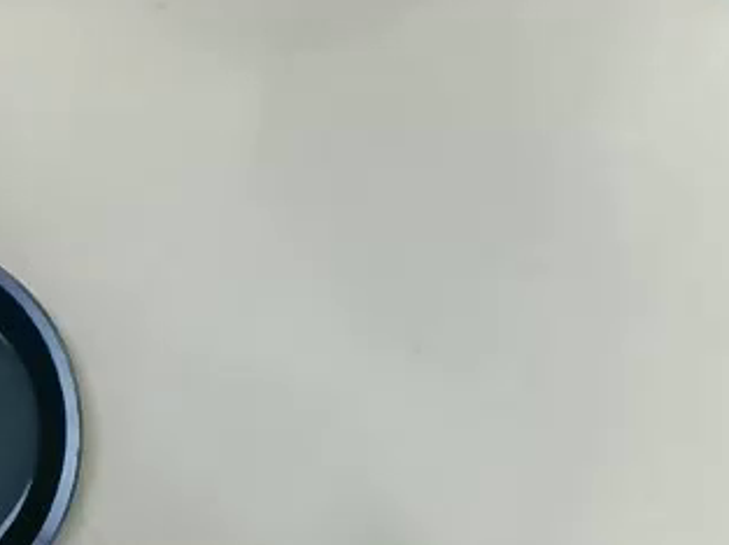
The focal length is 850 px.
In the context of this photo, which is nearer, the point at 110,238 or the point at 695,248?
the point at 110,238

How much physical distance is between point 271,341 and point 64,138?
0.311 feet

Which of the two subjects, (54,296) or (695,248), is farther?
(695,248)

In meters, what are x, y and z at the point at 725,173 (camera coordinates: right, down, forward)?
(0.141, -0.041, 0.311)

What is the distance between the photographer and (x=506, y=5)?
1.017ft

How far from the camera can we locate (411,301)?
0.269m

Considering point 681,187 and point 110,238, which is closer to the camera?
point 110,238

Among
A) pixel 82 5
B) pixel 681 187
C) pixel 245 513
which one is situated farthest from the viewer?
pixel 681 187

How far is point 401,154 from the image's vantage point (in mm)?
282

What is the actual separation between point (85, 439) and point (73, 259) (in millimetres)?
56

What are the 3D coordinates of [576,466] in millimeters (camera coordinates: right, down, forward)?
(70, 62, 265)

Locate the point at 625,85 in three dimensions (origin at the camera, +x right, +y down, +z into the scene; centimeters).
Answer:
(10.0, -7.4, 31.1)

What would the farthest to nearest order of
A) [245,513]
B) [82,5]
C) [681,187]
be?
[681,187] → [82,5] → [245,513]

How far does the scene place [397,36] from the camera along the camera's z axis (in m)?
0.296

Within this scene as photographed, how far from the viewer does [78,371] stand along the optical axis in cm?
24.1

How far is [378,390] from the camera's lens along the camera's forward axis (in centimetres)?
25.8

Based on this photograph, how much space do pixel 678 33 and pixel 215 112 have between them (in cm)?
19.2

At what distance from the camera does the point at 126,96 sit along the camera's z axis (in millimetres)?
269

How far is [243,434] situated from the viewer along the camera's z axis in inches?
9.69

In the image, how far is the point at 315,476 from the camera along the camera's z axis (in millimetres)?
247

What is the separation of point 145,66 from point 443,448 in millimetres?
159

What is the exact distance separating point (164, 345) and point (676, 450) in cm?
17.5

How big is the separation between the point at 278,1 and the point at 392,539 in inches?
7.35
